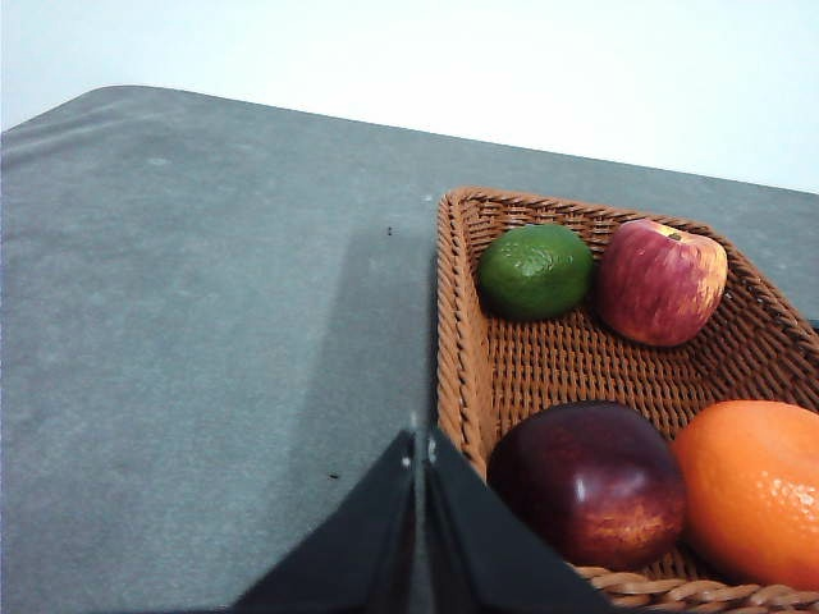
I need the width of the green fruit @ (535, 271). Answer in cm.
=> 7.0
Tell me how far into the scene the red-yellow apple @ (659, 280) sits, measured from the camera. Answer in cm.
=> 32.7
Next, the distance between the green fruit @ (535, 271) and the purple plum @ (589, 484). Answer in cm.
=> 16.3
